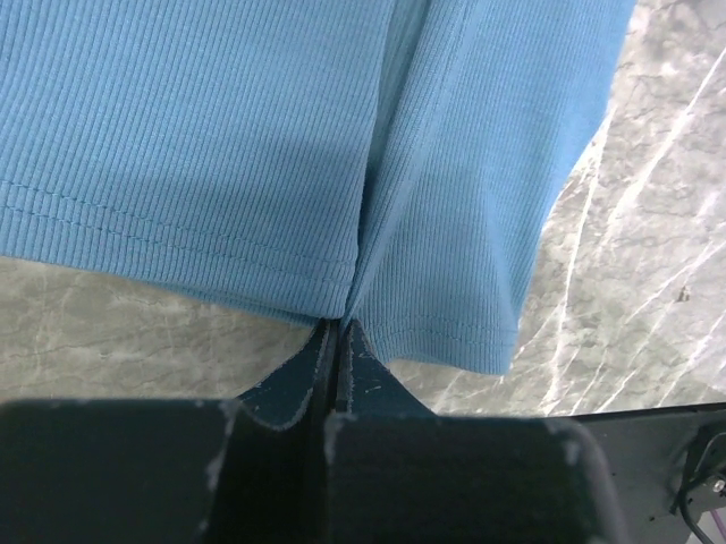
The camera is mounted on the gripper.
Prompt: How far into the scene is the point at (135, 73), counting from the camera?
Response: Approx. 10.9 cm

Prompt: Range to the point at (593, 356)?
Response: Approx. 22.6 cm

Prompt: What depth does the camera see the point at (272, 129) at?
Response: Approx. 12.2 cm

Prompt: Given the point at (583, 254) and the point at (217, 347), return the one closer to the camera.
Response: The point at (217, 347)

